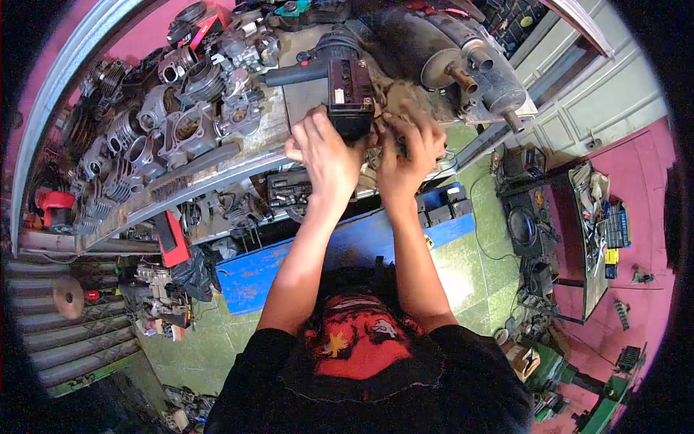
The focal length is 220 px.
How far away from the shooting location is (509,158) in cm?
137.5

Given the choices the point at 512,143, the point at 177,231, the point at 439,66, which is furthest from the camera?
the point at 512,143

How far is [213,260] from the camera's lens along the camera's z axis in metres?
1.208

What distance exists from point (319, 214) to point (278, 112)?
0.751 feet

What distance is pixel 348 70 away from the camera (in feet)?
0.988

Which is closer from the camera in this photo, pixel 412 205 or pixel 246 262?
pixel 412 205

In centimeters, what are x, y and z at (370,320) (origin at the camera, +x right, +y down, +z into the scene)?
(4.5, 15.7, 31.7)

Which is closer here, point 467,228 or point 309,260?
point 309,260

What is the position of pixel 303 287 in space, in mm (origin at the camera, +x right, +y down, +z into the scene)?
(-59, 108, 335)

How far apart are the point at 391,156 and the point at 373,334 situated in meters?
0.249

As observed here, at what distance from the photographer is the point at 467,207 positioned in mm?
880

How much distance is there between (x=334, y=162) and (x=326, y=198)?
0.186 ft

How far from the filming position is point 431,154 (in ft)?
0.912

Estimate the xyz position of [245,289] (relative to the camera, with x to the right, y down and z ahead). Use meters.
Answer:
(-0.447, 0.332, 0.935)

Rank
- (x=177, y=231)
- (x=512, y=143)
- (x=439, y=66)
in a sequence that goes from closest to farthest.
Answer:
(x=439, y=66)
(x=177, y=231)
(x=512, y=143)

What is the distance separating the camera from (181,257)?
872mm

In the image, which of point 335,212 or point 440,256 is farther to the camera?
point 440,256

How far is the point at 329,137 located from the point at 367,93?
97 millimetres

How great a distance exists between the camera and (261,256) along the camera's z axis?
930 millimetres

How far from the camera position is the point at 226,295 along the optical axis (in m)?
0.927

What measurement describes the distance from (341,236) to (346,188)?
2.105 ft

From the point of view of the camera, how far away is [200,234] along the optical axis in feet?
3.064

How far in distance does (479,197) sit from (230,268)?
1.684 metres
